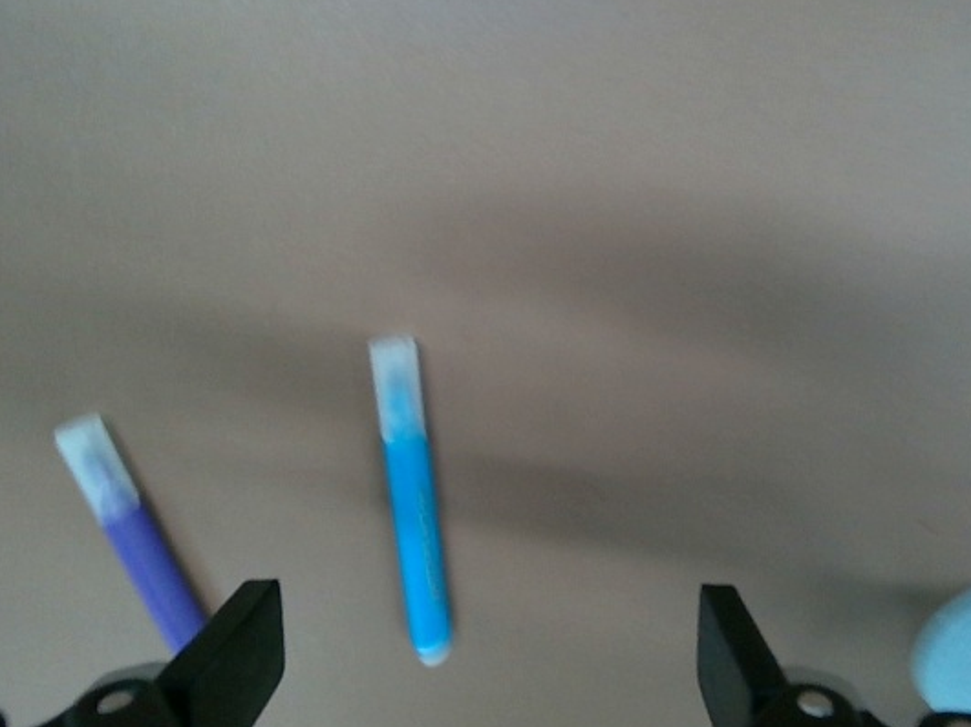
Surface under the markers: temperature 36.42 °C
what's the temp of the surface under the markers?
The surface is at 36.42 °C.
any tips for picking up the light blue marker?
Grip it gently across the middle of its barrel so it doesn't roll or slip.
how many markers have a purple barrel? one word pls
One
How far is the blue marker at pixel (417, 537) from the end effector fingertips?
about 4 inches
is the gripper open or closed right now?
Open, jaws wide apart
